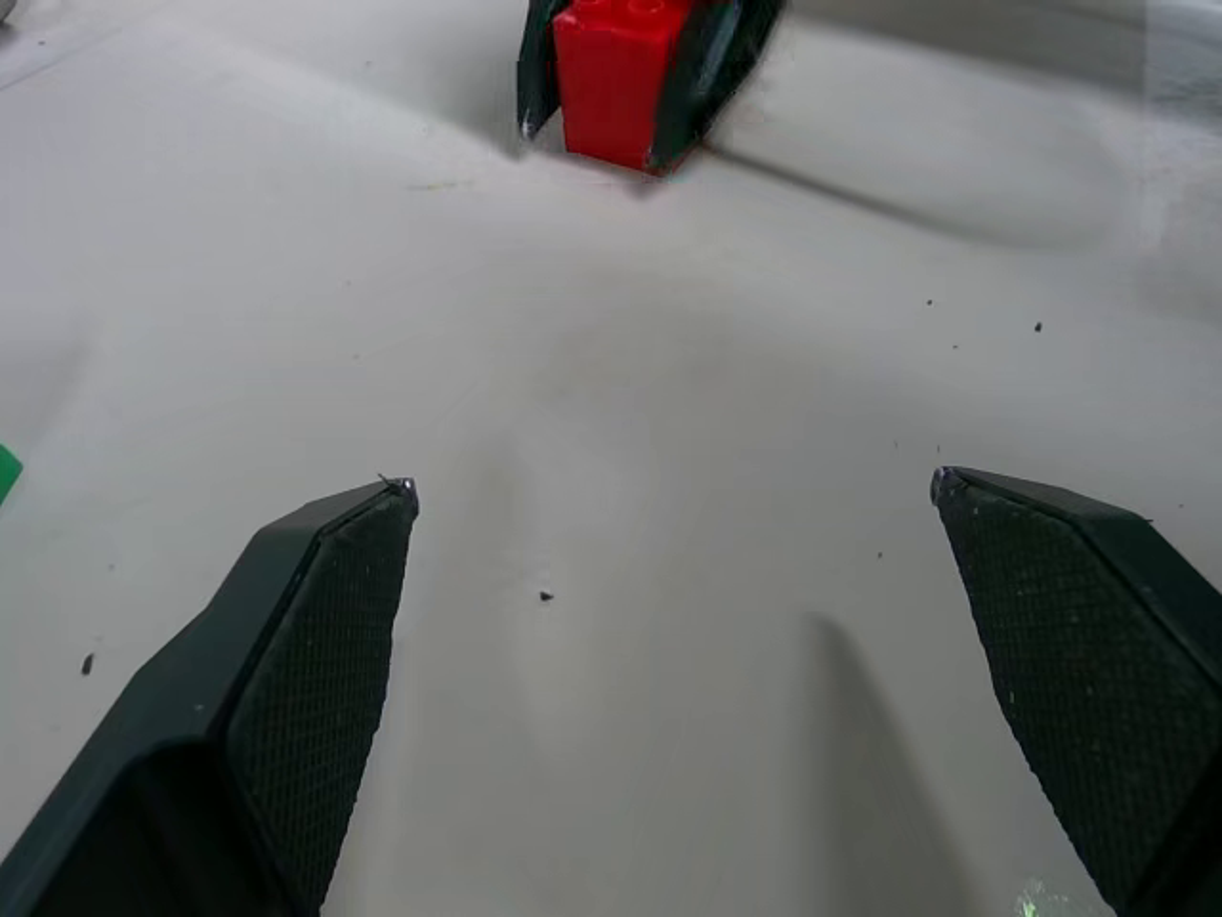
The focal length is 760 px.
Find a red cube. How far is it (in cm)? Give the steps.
Location: (615, 83)
Endpoints: (558, 55), (661, 84)
Size in pixels = sqrt((661 - 558)^2 + (84 - 55)^2) = 107 px
Actual size ≈ 2.8 cm
Distance from the camera = focal length * actual size / size in pixels = 760 * 2.8 / 107 = 19.9 cm
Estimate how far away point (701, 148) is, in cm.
21.0
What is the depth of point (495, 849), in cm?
10.6
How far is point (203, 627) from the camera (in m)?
0.064
